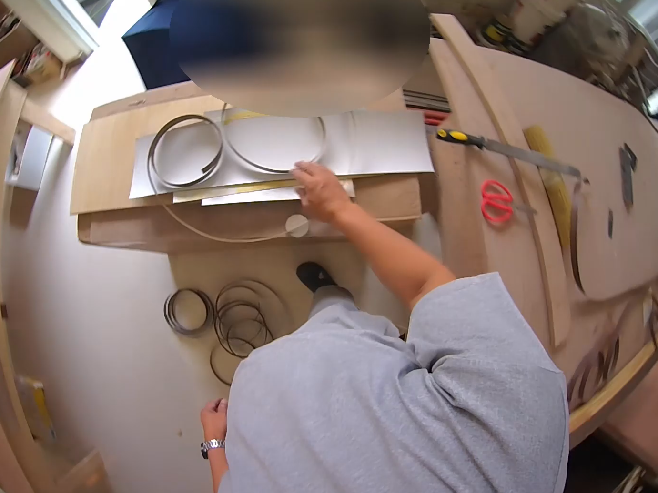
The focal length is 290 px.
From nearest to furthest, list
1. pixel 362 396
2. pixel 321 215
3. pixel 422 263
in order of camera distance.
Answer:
pixel 362 396 < pixel 422 263 < pixel 321 215

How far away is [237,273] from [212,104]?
0.810m

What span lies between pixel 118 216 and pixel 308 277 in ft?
2.785

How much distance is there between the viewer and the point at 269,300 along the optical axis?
129.3 cm

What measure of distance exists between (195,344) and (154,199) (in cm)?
90.4

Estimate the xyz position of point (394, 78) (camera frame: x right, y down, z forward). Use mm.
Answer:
(205, -496, 758)

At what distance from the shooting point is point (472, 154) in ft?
1.898

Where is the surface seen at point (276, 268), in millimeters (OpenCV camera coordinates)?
(-235, 97, 1307)

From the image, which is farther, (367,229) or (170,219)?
(170,219)

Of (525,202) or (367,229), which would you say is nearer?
(367,229)

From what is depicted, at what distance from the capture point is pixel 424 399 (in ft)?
0.664

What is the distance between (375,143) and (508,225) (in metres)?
0.378

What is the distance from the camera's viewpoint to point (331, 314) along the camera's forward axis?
0.569 m

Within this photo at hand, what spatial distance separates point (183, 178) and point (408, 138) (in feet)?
1.889

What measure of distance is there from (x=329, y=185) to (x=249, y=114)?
33.5 centimetres

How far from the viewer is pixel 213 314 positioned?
1.269 metres

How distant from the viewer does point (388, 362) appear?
31.4cm

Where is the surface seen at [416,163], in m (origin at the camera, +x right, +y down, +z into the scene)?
(0.226, -0.211, 0.710)

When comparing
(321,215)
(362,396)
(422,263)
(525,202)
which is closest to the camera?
(362,396)

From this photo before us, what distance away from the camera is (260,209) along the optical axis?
2.184 feet

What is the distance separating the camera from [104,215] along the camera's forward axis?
62.4 cm

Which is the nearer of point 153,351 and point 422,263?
point 422,263

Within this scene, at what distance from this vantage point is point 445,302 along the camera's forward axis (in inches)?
12.34
